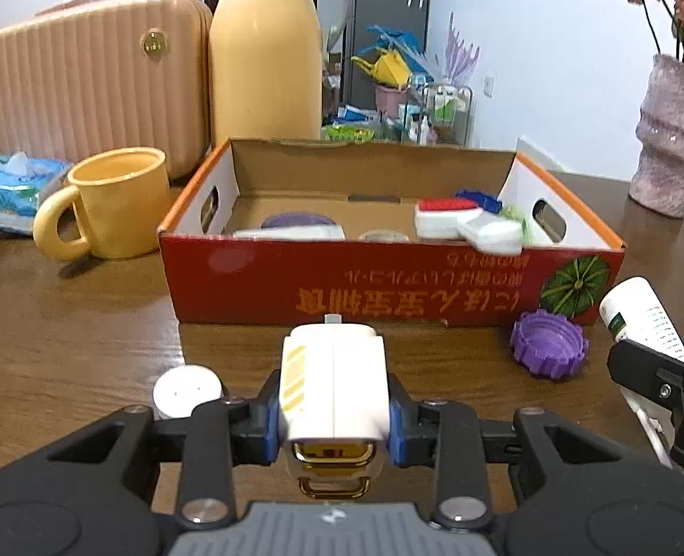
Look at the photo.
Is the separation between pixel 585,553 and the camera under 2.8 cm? No
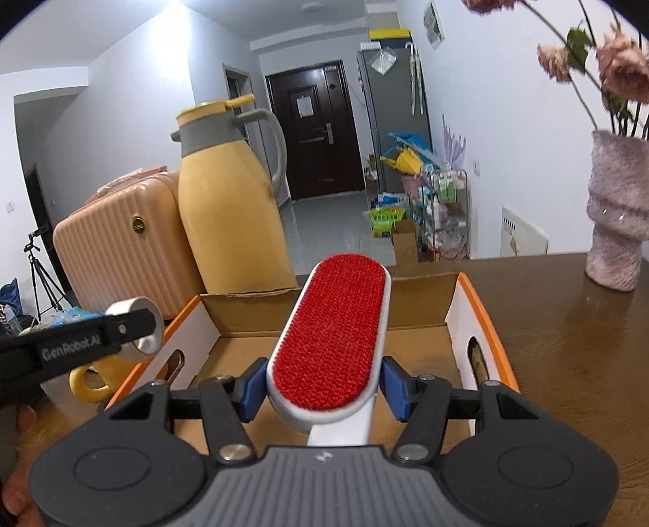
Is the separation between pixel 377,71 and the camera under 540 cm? Yes
